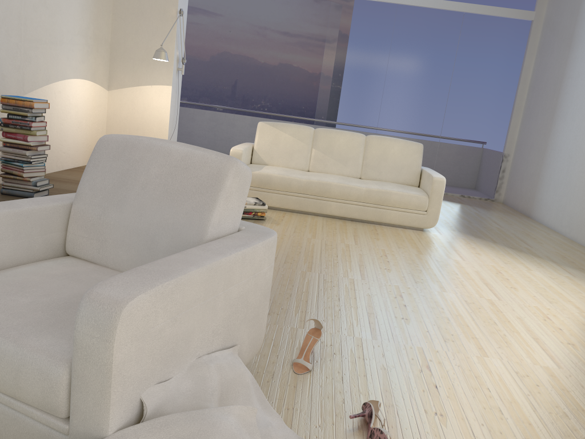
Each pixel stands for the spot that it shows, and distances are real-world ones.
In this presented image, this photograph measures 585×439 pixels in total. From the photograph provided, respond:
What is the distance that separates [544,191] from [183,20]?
492 cm

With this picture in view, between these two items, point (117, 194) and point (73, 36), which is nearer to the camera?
point (117, 194)

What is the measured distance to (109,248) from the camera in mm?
1824

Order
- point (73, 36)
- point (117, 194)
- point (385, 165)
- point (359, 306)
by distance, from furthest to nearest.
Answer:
point (385, 165) > point (73, 36) > point (359, 306) > point (117, 194)

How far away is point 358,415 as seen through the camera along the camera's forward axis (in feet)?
5.76

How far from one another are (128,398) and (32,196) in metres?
2.85

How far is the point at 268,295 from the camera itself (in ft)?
6.29

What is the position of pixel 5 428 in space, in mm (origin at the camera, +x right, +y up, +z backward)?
(-760, -554, -1341)

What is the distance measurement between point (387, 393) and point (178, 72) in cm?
467

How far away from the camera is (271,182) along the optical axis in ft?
16.7

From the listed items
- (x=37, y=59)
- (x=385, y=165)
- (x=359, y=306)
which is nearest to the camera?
(x=359, y=306)

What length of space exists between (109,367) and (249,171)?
2.96 ft

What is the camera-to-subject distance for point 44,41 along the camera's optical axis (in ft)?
14.0

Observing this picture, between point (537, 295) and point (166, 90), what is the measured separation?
416 cm

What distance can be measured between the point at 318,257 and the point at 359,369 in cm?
160

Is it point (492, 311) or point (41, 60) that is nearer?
point (492, 311)

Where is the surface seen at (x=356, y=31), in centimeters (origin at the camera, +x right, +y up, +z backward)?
(98, 286, -772)

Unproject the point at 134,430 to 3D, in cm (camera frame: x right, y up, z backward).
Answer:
(-38, -50, -121)

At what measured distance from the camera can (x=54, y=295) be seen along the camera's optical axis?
1531 millimetres

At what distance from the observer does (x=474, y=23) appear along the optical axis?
7.57 metres

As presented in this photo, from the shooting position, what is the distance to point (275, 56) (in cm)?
1345

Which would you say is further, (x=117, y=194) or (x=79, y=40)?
(x=79, y=40)

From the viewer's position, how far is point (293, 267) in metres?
3.40
